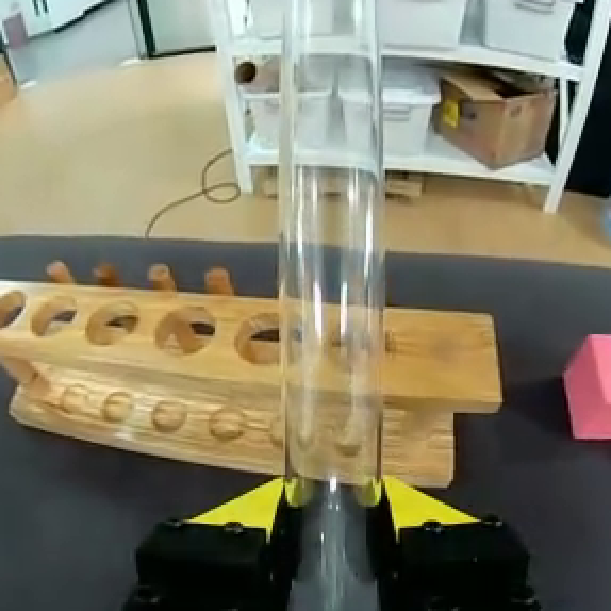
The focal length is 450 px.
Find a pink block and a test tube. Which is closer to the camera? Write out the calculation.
Pink block: pixel (603, 392), depth ≈ 18.6 cm
Test tube: pixel (328, 169), depth ≈ 9.1 cm
Compare the depths: 9.1 < 18.6
Closer: test tube
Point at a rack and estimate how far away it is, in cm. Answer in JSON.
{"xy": [452, 162], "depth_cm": 142.6}
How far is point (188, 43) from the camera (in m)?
2.809
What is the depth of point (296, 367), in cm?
9.3
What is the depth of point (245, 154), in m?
1.484
